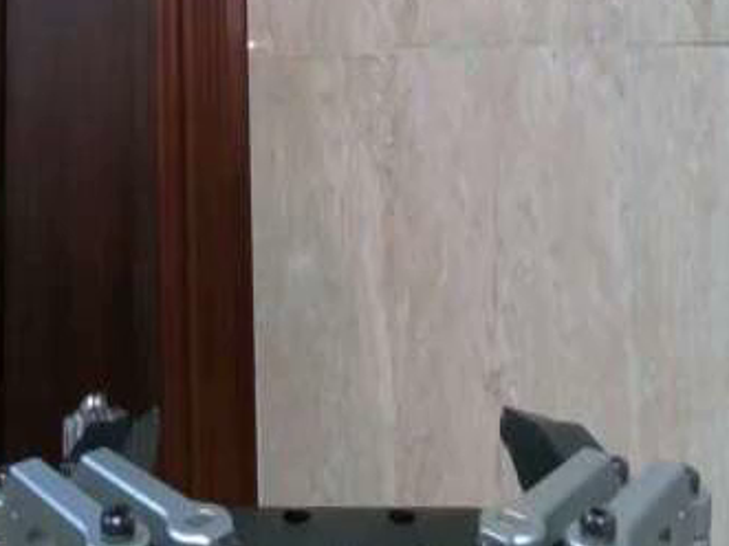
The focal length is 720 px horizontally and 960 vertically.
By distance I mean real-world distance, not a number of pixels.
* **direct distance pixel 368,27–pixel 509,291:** 15 cm
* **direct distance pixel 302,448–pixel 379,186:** 13 cm
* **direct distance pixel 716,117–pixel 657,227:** 7 cm
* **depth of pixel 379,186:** 45 cm
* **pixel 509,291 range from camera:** 46 cm
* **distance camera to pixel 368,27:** 45 cm
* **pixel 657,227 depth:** 48 cm
